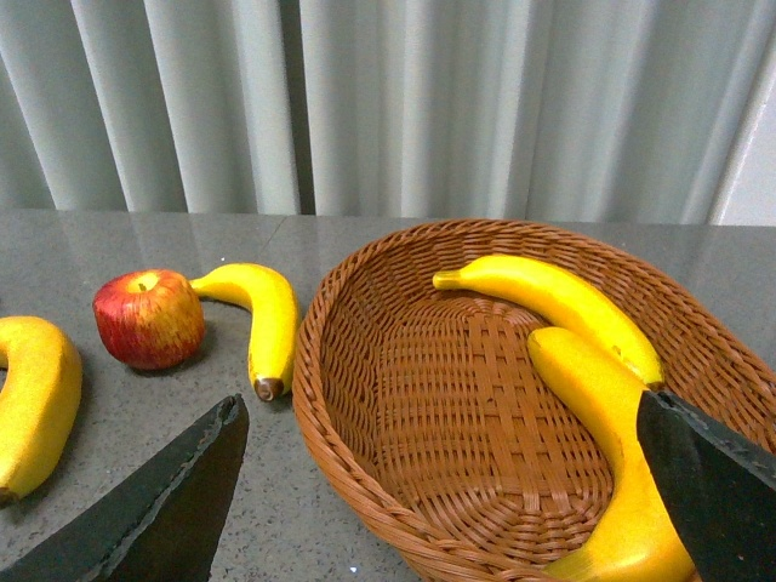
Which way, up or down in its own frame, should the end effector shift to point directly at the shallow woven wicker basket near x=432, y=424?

down

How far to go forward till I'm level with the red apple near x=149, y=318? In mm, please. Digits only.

200

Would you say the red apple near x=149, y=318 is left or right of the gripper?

left

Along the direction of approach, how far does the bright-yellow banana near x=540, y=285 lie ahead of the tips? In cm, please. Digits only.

26.3

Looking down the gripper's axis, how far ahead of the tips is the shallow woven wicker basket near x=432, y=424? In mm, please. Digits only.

143

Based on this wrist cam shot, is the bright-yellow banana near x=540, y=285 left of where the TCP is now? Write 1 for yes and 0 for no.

0

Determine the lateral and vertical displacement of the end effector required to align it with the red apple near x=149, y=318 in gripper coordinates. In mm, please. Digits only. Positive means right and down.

-172, 107

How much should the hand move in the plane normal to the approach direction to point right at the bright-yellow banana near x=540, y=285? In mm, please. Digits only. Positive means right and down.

112, 116

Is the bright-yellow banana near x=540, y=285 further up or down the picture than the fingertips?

up

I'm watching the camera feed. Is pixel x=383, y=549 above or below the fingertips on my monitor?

below

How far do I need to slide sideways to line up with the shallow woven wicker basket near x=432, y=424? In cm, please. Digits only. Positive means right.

1.8

